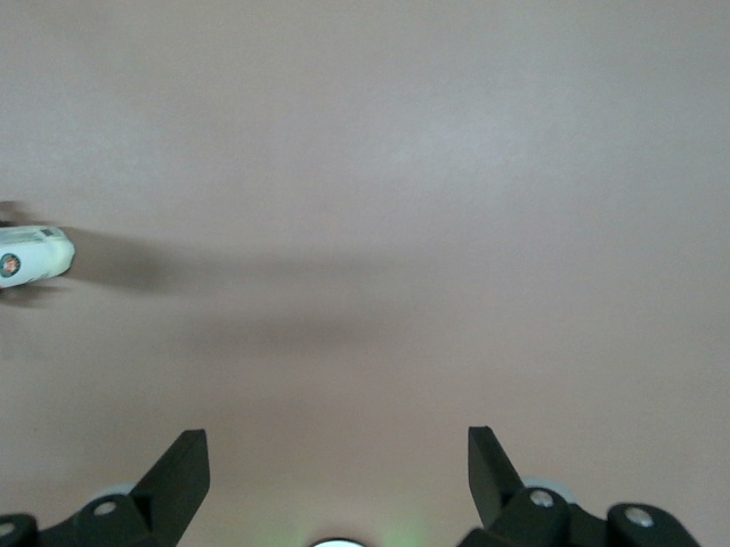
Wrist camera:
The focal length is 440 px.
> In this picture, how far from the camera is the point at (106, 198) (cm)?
62 centimeters.
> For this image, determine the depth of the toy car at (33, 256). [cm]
Depth: 53 centimeters.
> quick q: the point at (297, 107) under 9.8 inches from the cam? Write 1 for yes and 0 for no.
0
